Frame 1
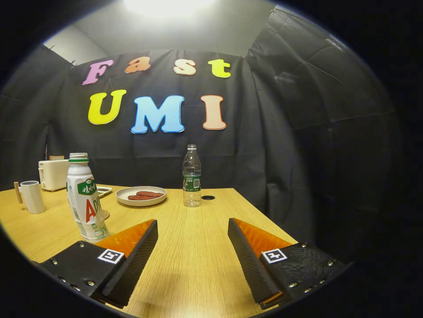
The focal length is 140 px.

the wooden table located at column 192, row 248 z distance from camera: 8.7in
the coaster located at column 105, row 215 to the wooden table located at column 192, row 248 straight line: 10.9in
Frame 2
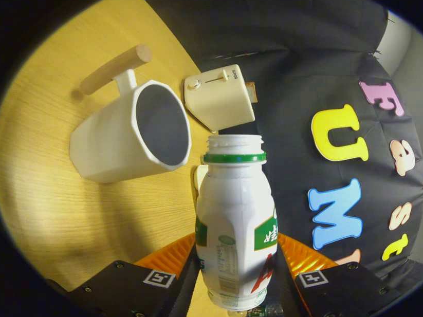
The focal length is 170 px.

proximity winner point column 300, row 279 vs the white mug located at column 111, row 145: point column 300, row 279
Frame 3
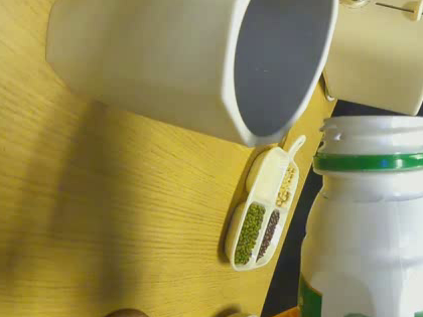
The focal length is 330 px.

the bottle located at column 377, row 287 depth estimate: 3.0in
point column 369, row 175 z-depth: 3.3in
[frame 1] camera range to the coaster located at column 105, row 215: 11.9in
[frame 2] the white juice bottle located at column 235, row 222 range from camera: 3.4in
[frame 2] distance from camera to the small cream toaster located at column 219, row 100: 14.6in
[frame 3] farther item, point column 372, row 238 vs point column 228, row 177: point column 228, row 177
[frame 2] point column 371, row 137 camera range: 22.1in
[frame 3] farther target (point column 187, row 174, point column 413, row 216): point column 187, row 174
